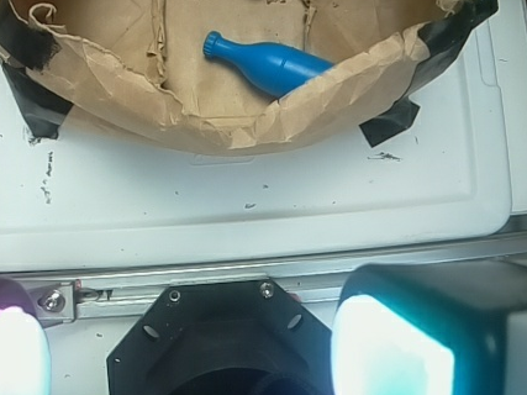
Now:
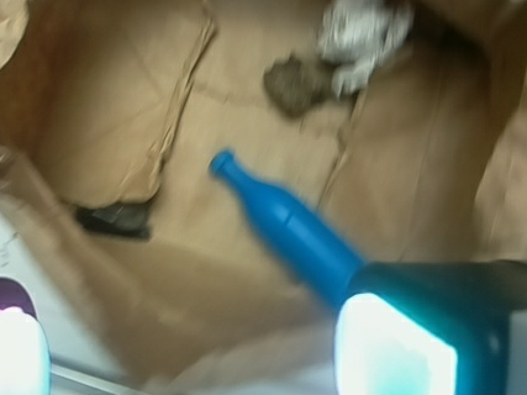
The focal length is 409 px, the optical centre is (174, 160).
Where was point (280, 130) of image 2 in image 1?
[251, 6]
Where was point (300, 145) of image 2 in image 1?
[272, 14]
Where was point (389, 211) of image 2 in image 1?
[362, 44]
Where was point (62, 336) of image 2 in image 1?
[121, 245]
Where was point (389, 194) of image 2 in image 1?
[357, 30]
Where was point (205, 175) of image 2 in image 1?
[202, 62]
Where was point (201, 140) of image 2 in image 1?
[188, 34]
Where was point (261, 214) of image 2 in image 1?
[260, 69]
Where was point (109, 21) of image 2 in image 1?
out of view
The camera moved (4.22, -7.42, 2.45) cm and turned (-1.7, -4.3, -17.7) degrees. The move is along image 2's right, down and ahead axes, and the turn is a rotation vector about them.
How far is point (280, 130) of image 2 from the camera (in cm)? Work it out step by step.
Match in image 1: (251, 6)
Lens distortion: small
Corrected for the turn = (251, 6) rotated by (1.7, 4.3, 17.7) degrees = (331, 25)
Parallax in y = 25 - 130 = -105 px
Pixels from centre = 25 - 160 = -135 px
Depth = (focal length × move down - pixels from centre × move ahead) / parallax = (409 × (-7.42) - (-135) × 2.45) / (-105) = (-3034.78 - (-330.75)) / (-105) = -2704.03 / (-105) = 25.8 cm
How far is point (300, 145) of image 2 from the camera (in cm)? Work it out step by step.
Match in image 1: (272, 14)
Lens distortion: small
Corrected for the turn = (272, 14) rotated by (1.7, 4.3, 17.7) degrees = (349, 39)
Parallax in y = 39 - 145 = -106 px
Pixels from centre = 39 - 160 = -121 px
Depth = (focal length × move down - pixels from centre × move ahead) / parallax = (409 × (-7.42) - (-121) × 2.45) / (-106) = (-3034.78 - (-296.45)) / (-106) = -2738.33 / (-106) = 25.8 cm
